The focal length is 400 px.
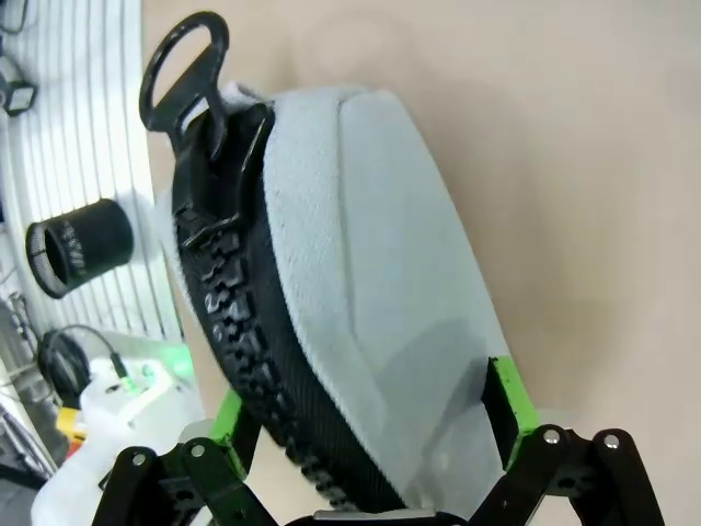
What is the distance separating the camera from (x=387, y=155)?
4.38 inches

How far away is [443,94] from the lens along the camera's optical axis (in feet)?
0.47

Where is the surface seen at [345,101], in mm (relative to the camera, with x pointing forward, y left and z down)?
(102, 1, -46)

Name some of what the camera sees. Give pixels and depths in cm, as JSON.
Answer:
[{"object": "pencil case", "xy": [372, 275], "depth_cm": 10.5}]

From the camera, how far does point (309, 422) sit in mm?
91

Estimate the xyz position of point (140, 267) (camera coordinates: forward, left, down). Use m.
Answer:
(0.402, 0.234, -0.004)

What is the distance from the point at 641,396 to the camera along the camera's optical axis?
6.19 inches

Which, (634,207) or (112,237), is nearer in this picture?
(634,207)

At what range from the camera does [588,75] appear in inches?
4.83

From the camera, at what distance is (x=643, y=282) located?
5.58 inches

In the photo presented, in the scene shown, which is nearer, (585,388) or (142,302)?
(585,388)

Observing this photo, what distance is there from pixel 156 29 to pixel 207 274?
16.0 centimetres

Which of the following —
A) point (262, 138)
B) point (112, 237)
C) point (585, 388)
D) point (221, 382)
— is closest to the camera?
point (262, 138)

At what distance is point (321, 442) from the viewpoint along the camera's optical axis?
92mm

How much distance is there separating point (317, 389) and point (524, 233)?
10.8cm

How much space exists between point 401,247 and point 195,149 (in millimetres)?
63

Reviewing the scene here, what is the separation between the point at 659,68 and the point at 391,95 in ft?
0.38

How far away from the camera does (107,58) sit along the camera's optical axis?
0.32 meters
